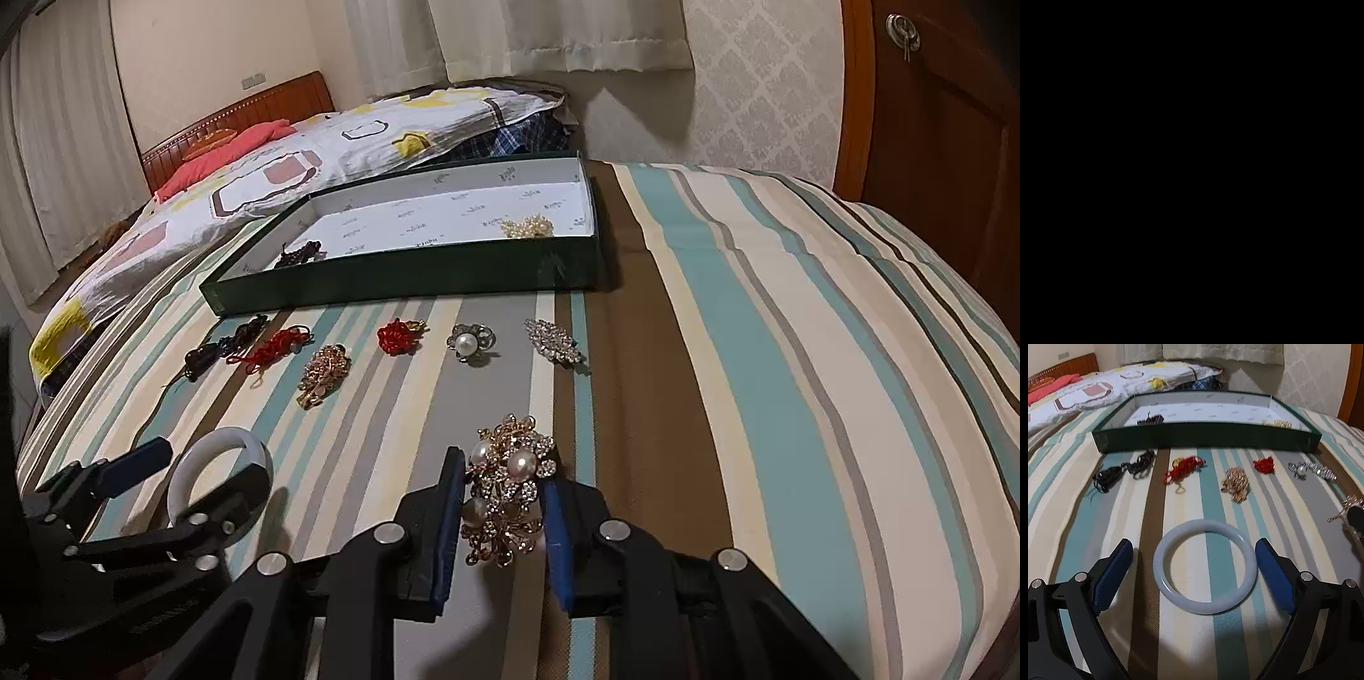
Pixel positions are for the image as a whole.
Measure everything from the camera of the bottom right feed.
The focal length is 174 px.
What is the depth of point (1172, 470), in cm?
17.5
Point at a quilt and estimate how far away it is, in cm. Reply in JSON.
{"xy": [1095, 392], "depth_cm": 54.7}
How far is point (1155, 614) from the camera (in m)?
0.087
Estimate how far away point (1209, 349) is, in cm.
72.2
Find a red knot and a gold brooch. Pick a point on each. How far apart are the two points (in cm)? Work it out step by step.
Red knot: at (1264, 465), depth ≈ 18.0 cm
Gold brooch: at (1235, 484), depth ≈ 16.0 cm
Gap in the image plane ≈ 4.5 cm
Depth gap = 18.0 - 16.0 = 2.0 cm
Distance = √(gap in the image plane² + depth gap²) = √(4.5² + 2.0²) = 4.9 cm
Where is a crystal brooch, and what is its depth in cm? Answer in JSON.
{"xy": [1321, 471], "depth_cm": 18.0}
